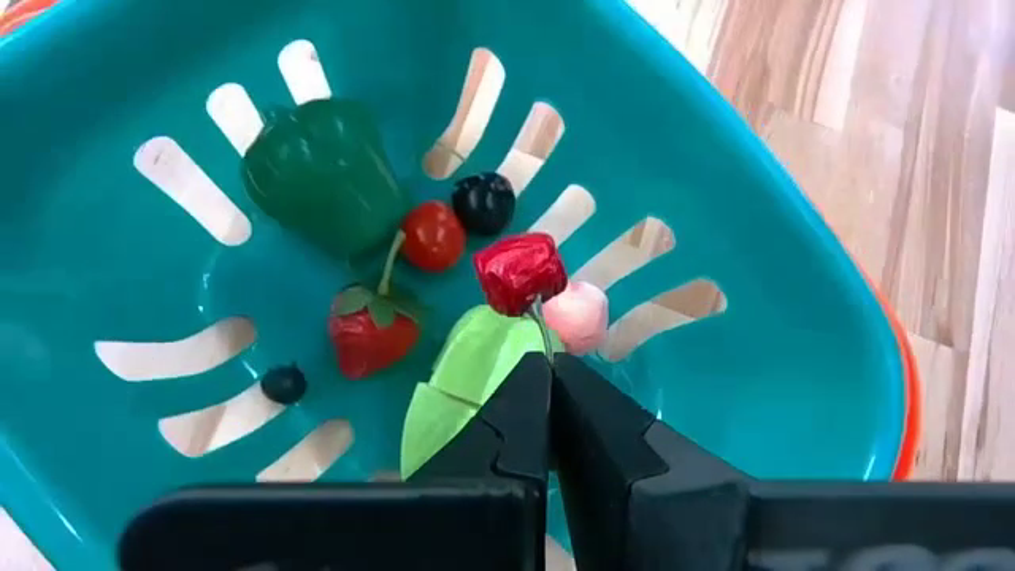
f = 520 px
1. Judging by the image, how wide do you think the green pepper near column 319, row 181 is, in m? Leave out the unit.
0.044
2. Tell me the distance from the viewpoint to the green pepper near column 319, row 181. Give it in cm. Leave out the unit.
16.5
